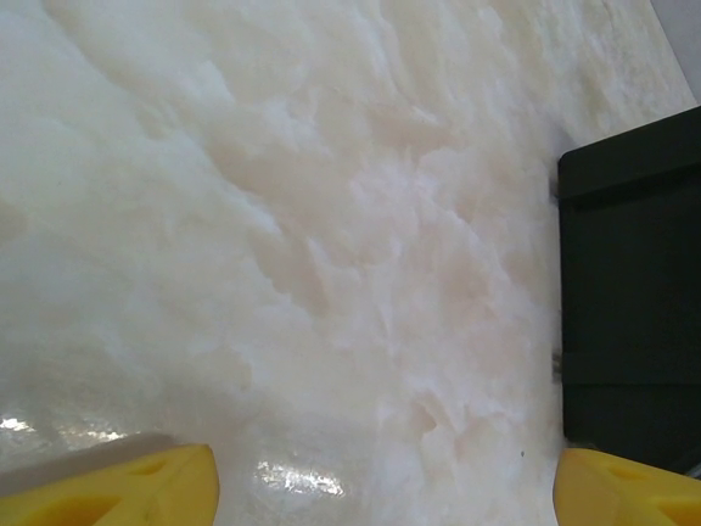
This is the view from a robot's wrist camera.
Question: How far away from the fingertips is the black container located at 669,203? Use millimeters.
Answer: 180 mm

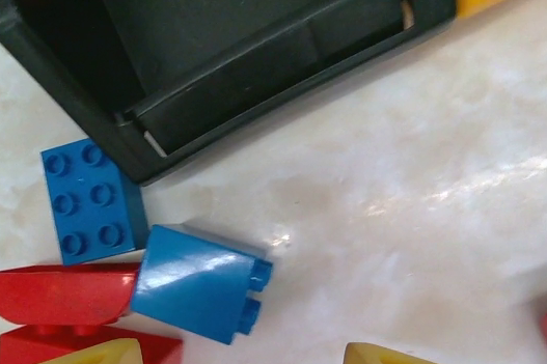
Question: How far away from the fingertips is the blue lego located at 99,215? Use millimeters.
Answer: 92 mm

